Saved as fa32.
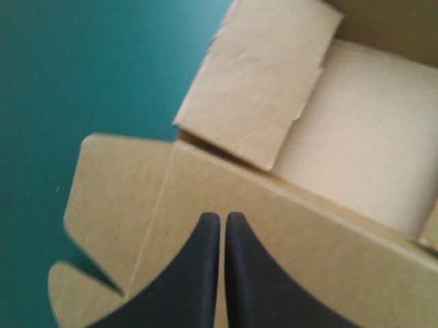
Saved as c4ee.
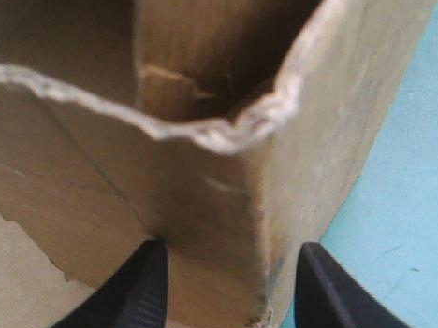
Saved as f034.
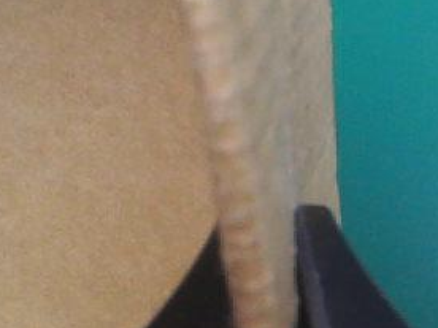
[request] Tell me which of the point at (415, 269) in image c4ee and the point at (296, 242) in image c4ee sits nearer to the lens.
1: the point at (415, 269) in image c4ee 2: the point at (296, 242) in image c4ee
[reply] 2
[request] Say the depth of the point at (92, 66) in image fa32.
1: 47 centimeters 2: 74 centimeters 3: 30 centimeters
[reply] 1
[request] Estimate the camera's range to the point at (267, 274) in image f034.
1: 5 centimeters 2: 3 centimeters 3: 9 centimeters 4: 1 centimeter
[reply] 3
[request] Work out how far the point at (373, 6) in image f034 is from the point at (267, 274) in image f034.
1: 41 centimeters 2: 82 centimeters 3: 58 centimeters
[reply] 1
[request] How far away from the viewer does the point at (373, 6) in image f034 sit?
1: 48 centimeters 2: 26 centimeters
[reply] 1
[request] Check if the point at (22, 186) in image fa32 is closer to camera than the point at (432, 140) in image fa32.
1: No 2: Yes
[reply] 1
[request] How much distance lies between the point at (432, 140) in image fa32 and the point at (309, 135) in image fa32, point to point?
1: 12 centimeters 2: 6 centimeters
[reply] 1
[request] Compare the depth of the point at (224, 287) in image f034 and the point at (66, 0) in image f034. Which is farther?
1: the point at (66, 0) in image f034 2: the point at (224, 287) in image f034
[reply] 1
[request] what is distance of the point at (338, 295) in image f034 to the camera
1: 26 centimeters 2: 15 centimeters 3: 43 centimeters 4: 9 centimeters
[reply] 4
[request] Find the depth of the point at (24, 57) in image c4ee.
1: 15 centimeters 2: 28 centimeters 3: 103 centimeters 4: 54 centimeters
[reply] 2
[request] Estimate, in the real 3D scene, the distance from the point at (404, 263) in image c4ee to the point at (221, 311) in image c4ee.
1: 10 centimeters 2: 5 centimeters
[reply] 1
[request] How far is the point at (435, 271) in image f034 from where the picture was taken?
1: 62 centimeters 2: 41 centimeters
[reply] 2
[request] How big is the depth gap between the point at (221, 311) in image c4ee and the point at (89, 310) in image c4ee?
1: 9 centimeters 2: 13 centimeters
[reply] 1
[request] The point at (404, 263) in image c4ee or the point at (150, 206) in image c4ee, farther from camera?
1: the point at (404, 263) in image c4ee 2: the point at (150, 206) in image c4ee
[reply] 1
